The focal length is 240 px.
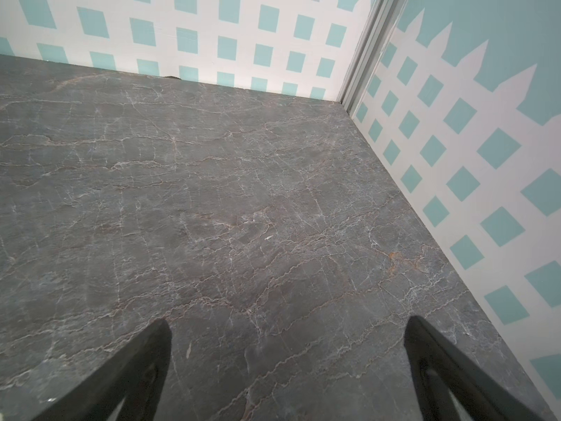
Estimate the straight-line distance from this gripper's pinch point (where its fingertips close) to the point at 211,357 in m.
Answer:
0.084

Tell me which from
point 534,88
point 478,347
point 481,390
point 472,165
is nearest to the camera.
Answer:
point 481,390

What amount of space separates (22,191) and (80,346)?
0.138m

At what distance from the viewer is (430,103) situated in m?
0.331

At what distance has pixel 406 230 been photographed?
0.886 feet

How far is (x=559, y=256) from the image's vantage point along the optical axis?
21.3 cm

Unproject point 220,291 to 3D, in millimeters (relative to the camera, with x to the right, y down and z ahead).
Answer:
(-45, 57, 180)

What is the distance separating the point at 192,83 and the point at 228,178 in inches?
8.09

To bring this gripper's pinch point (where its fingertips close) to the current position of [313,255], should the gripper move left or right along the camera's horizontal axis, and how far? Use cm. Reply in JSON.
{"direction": "right", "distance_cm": 2.8}

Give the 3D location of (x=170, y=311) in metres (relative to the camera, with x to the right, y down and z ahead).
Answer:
(-0.075, 0.064, 0.165)

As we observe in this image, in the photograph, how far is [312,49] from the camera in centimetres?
42.5

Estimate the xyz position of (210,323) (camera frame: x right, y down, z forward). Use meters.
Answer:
(-0.048, 0.072, 0.165)

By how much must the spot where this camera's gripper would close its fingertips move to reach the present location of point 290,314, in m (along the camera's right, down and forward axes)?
(0.005, 0.026, 0.085)

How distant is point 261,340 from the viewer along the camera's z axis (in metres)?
0.166

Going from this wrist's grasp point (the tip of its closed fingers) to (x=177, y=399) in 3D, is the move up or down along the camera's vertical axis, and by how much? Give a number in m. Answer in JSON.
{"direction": "down", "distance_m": 0.052}

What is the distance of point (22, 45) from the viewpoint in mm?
335

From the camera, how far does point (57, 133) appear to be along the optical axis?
24.2cm

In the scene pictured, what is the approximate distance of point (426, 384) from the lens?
0.084m

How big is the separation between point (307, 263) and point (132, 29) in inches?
16.11

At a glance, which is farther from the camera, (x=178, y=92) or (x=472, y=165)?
(x=178, y=92)

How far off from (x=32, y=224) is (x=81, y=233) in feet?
0.113

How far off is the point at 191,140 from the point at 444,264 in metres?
0.314

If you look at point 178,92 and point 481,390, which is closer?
point 481,390

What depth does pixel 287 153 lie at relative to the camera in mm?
311

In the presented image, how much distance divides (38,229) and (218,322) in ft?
0.494

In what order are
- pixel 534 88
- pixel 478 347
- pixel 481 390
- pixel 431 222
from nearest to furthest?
1. pixel 481 390
2. pixel 478 347
3. pixel 534 88
4. pixel 431 222

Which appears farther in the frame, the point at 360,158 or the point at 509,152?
the point at 360,158
